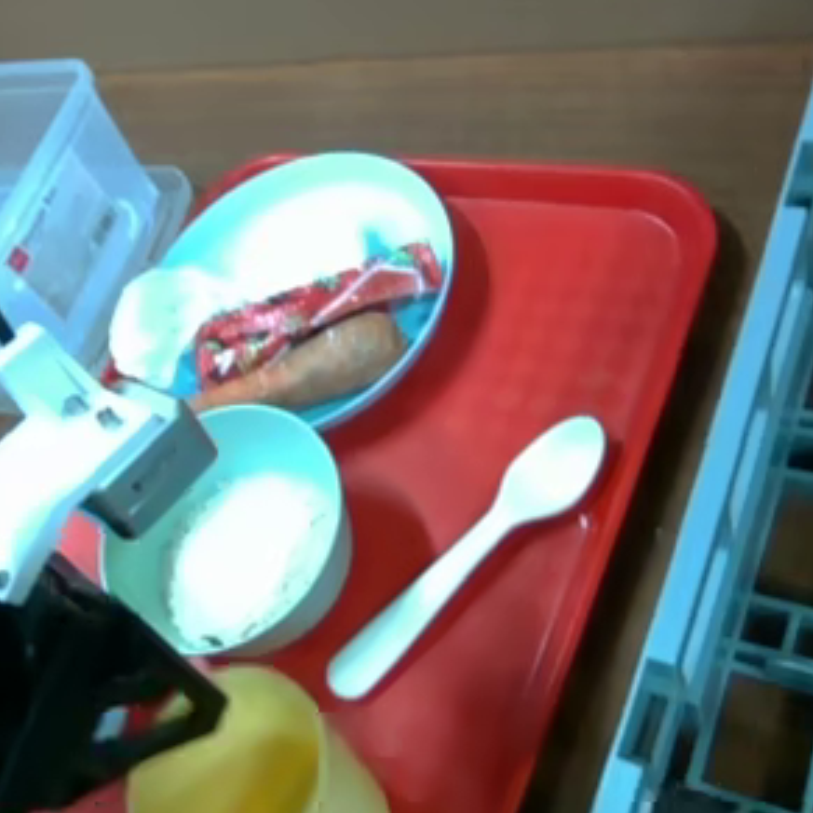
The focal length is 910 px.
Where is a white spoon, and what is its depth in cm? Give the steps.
Position in the image: (551, 473)
Edge pixels: (334, 692), (599, 427)
Size in pixels = sqrt((599 - 334)**2 + (692 - 427)**2) = 375 px
Real size ~ 15.8 cm
Distance from the camera = focal length * real size / size in pixels = 910 * 15.8 / 375 = 38.3 cm
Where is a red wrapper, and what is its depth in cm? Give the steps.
Position in the image: (247, 333)
Edge pixels: (196, 357), (438, 261)
Size in pixels = sqrt((438 - 196)**2 + (357 - 261)**2) = 260 px
Real size ~ 13.2 cm
Distance from the camera = focal length * real size / size in pixels = 910 * 13.2 / 260 = 46.2 cm
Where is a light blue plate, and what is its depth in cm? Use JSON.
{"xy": [333, 208], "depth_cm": 50.8}
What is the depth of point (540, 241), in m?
0.451
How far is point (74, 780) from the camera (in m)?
0.262
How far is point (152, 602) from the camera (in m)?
0.426
